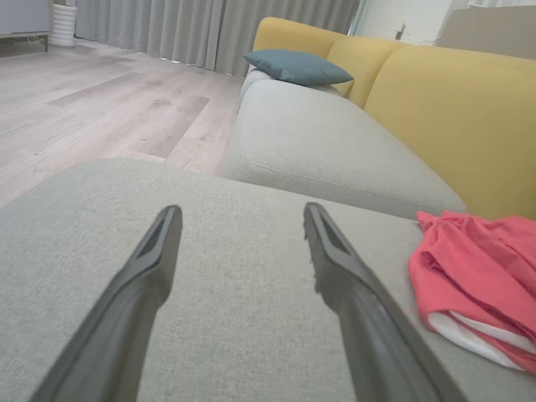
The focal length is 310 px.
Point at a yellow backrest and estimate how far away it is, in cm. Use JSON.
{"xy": [524, 127], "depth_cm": 64.5}
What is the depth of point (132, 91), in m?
2.092
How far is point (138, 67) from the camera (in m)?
2.804
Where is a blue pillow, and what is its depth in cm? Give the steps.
Position in the image: (298, 67)
Endpoints: (244, 55), (352, 79)
Size in the image = sqrt((352 - 244)^2 + (79 - 55)^2) = 111 px
Real size ≈ 63.8 cm
Depth = focal length * real size / size in the image = 310 * 63.8 / 111 = 178.2 cm
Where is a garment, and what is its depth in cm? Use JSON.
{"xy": [518, 296], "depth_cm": 27.0}
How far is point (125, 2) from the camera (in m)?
3.330
